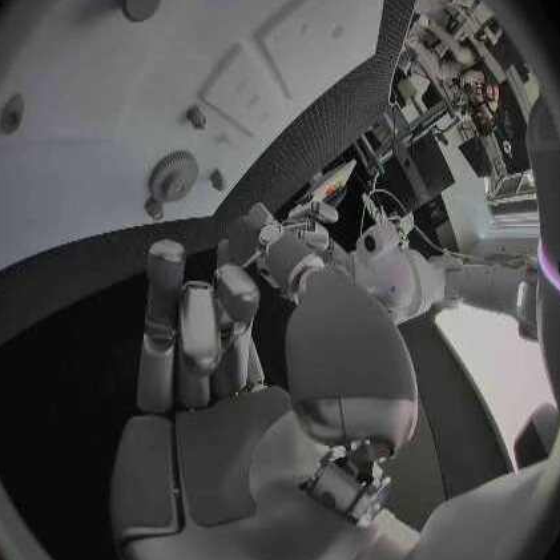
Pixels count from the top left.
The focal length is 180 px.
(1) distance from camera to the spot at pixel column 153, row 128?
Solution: 109 millimetres.
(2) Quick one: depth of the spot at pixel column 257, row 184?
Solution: Its depth is about 382 millimetres.
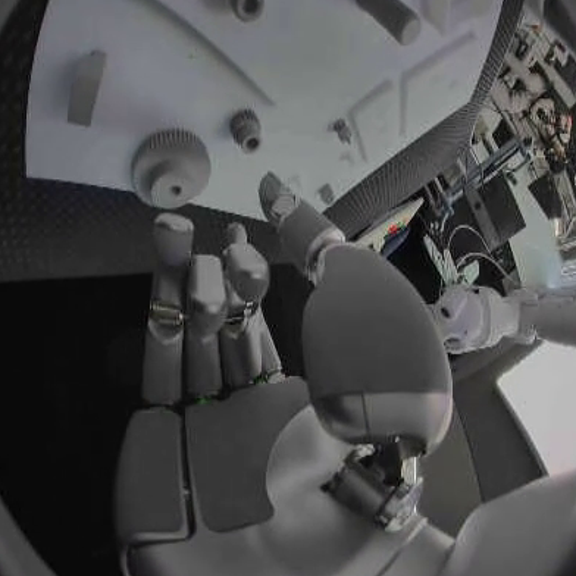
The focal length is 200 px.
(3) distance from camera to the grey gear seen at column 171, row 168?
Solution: 107 millimetres.
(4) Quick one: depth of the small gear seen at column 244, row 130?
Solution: Its depth is about 115 millimetres.
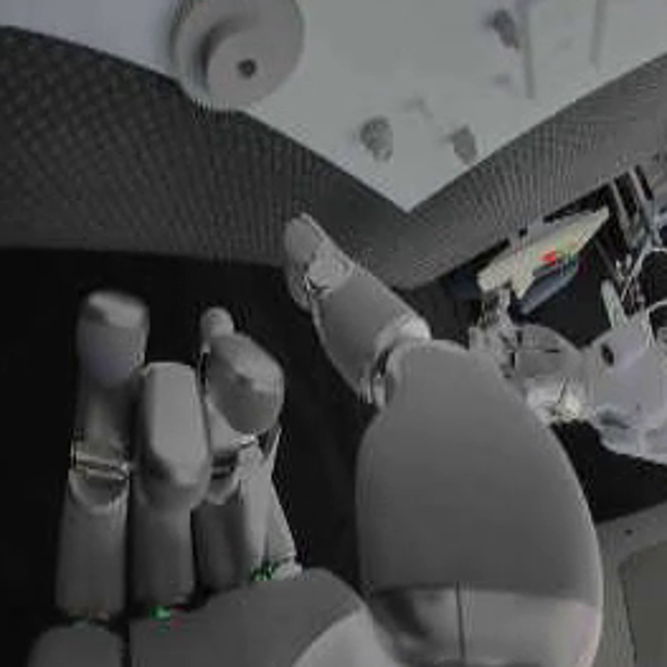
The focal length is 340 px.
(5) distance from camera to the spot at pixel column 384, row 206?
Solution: 372 millimetres.
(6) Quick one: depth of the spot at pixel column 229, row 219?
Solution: Its depth is about 275 millimetres.
